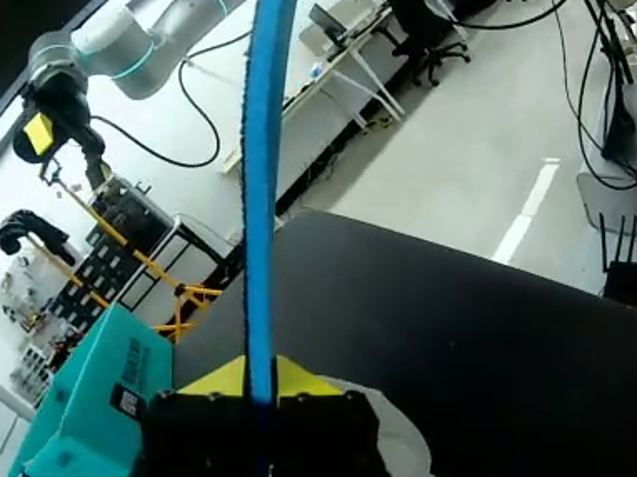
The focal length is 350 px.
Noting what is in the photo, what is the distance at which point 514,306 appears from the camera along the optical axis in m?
0.232

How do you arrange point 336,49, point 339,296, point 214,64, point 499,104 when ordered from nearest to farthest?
point 339,296 < point 499,104 < point 214,64 < point 336,49

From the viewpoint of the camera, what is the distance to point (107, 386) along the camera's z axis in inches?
15.27

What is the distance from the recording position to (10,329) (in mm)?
2479

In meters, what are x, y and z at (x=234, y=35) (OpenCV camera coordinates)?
(-0.714, -1.878, 2.790)

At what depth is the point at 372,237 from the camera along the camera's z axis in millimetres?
444

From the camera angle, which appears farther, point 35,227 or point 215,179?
point 215,179

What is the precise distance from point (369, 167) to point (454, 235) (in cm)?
131.3

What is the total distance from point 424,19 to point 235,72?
5.909 feet

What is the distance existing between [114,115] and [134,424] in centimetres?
295.5

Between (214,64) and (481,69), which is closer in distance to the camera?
(481,69)

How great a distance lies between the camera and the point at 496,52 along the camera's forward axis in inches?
92.46

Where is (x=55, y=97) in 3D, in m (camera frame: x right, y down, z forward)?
(-0.310, -0.173, 0.311)

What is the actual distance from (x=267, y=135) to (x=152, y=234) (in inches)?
108.61

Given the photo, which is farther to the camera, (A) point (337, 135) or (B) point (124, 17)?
(A) point (337, 135)

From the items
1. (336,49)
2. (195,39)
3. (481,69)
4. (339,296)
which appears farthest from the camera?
(336,49)

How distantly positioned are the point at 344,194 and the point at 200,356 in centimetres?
219.9

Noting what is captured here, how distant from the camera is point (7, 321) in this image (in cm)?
245.5

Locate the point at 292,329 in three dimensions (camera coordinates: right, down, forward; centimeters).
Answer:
(-3.0, 11.2, 42.3)

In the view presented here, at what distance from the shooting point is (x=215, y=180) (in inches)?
118.02

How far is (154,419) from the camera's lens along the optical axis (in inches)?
2.69

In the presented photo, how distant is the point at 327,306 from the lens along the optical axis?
40.6 centimetres

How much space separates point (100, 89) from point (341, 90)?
231.5 centimetres
